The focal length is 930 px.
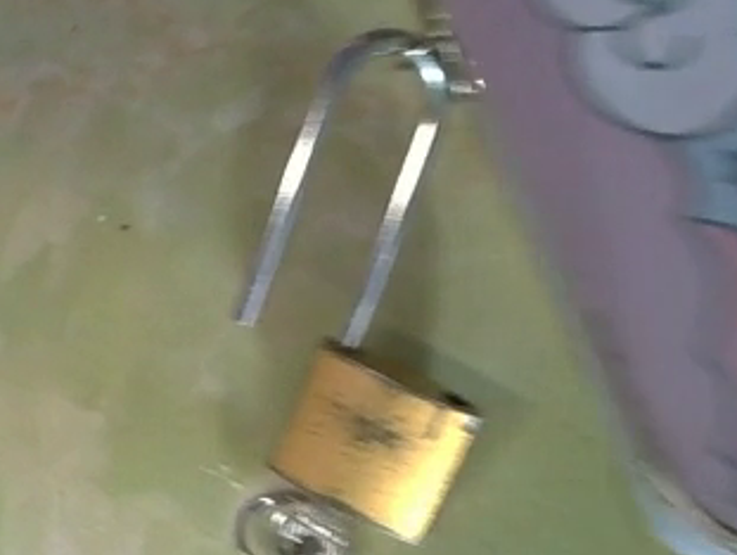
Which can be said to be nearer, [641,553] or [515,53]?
[515,53]

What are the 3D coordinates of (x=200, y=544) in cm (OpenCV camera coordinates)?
(-3.3, 5.2, 17.8)

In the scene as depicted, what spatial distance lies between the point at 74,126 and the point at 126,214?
29 millimetres

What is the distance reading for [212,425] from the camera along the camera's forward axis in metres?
0.185

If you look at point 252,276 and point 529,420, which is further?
point 252,276

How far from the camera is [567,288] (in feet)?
0.345

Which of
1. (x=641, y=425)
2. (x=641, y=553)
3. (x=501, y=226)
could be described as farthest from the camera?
(x=501, y=226)

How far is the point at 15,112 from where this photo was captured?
0.221 metres

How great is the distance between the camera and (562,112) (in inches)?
4.31

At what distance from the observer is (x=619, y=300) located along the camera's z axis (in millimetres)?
101

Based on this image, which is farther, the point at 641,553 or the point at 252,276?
the point at 252,276

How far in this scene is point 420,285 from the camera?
184 mm

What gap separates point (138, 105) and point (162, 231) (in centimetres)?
3.4

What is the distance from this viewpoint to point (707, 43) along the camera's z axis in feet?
0.351

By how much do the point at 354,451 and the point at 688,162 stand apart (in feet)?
0.267

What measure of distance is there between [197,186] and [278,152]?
0.019 m

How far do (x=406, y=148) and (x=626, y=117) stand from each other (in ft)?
0.296

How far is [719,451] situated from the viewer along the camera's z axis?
0.094m

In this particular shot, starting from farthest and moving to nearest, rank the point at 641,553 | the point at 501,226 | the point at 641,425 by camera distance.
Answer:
the point at 501,226 > the point at 641,553 > the point at 641,425

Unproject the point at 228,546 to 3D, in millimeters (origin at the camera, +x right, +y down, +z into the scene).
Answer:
(-27, 52, 176)

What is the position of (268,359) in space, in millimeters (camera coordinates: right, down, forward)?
(-20, 17, 186)

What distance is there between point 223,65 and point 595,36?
0.388ft

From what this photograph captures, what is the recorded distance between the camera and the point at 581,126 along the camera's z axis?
0.108 metres
